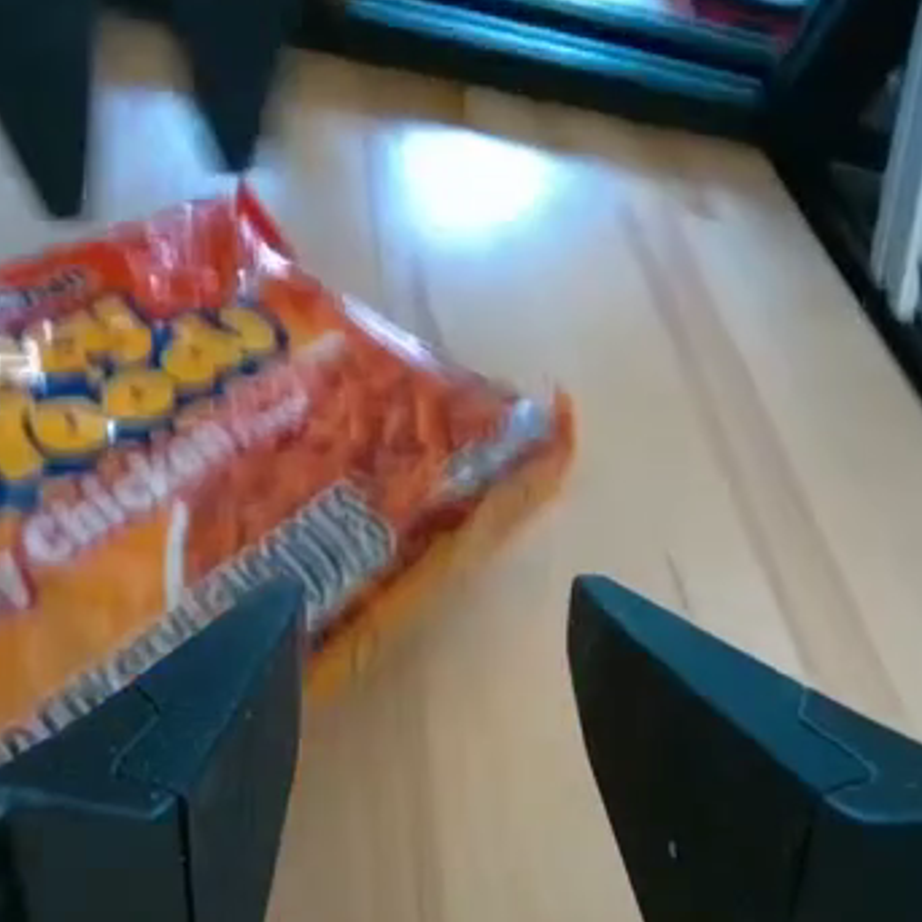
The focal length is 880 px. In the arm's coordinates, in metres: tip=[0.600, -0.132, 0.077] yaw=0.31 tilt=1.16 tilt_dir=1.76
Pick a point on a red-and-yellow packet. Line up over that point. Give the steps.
Red-and-yellow packet: pixel (119, 429)
Going straight down, the gripper lands at: (316, 824)
Gap right in the image ≈ -0.048 m
Gap up in the image ≈ 0.068 m
Image right, in the arm's axes = (cos(yaw), sin(yaw)) = (cos(0.31), sin(0.31)) = (0.952, 0.305)
Image up, in the arm's axes = (-sin(yaw), cos(yaw)) = (-0.305, 0.952)
Move = gap right × image right + gap up × image up = -0.048 × (0.952, 0.305) + 0.068 × (-0.305, 0.952) = (-0.066, 0.050) m
Goal = tip + move = (0.600, -0.132) + (-0.066, 0.050) = (0.534, -0.082) m
Distance to move = √((-0.066)² + 0.050²) = 0.083 m
Already lined up (within 0.02 m)? 0.083 ≥ 0.02, so no
